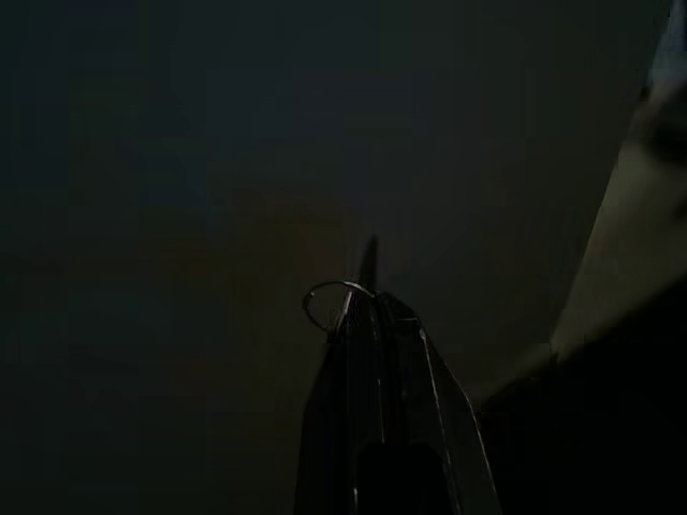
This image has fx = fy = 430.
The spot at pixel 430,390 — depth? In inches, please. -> 2.9
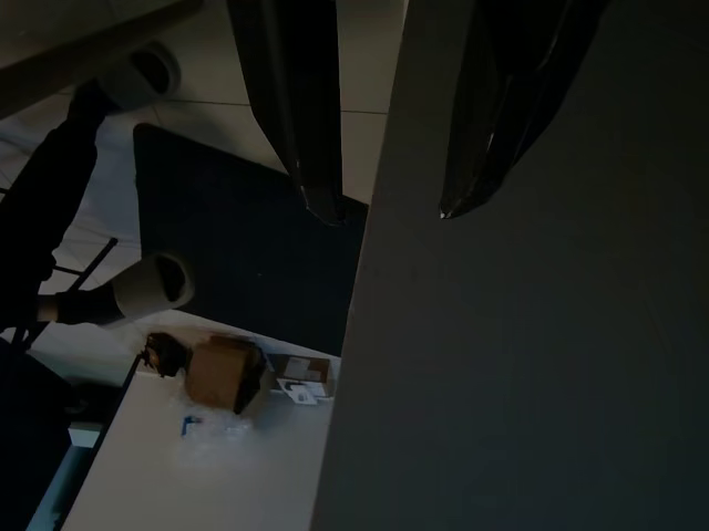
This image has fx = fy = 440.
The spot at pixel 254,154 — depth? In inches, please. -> 41.4
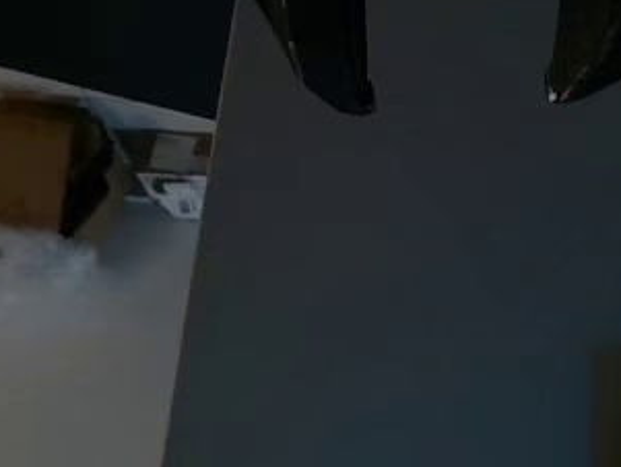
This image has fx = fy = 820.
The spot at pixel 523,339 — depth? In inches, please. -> 10.4
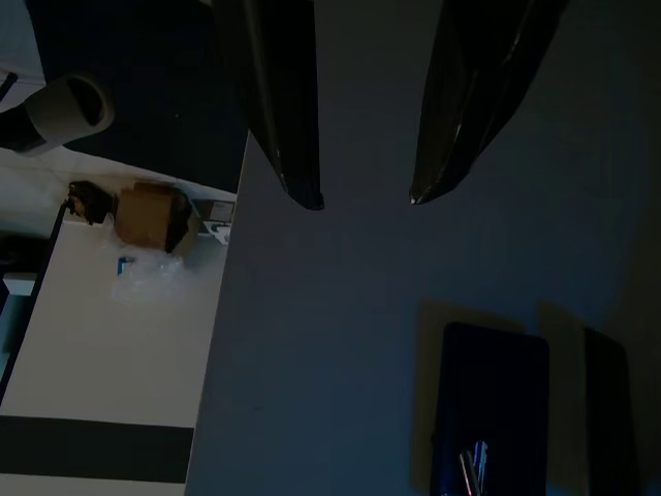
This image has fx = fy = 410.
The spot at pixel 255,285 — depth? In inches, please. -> 10.5
